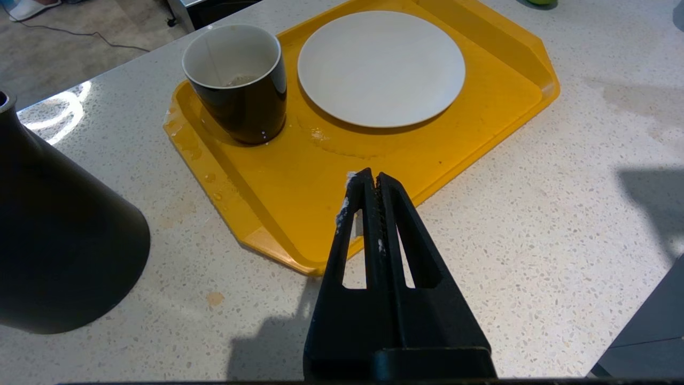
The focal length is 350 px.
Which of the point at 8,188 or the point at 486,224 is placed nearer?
the point at 8,188

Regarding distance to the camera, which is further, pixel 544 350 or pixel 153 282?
pixel 153 282

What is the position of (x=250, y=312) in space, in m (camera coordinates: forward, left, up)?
(0.315, 0.083, -0.106)

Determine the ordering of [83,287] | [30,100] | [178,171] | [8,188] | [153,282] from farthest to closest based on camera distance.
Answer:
[30,100] → [178,171] → [153,282] → [83,287] → [8,188]

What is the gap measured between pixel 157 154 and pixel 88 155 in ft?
0.28

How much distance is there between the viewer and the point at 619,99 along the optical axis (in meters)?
0.43

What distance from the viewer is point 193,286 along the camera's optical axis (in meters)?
0.33

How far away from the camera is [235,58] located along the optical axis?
36.8cm

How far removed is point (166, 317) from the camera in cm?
31.4

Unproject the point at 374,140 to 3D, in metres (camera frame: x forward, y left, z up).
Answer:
(0.399, -0.037, 0.063)

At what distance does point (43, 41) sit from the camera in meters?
2.00

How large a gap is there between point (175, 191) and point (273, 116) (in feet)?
0.45

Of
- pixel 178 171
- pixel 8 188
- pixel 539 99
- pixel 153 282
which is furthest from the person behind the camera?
pixel 539 99

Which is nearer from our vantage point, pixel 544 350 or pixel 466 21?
pixel 544 350

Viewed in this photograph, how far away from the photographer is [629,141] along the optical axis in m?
0.40

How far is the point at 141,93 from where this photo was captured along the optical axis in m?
0.45

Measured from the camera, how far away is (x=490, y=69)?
0.46 meters

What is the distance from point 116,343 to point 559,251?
0.42 meters

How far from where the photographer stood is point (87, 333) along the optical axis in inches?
12.15

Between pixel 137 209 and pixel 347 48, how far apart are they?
1.053 ft

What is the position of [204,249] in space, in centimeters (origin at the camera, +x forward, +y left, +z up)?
(34.6, 13.8, -5.4)

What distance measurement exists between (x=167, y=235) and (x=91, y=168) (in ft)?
0.45

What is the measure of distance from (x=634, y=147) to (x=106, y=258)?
0.56 metres
